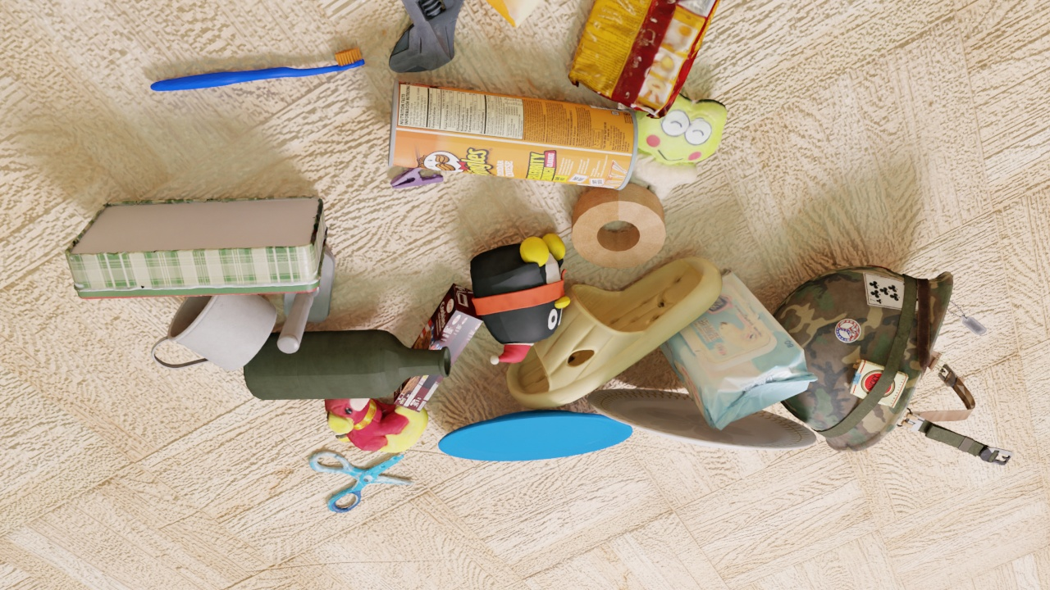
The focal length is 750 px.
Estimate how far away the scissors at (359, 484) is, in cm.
95.3
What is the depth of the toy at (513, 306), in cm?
76.1
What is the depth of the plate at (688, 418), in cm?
81.8
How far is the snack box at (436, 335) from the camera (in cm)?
82.1
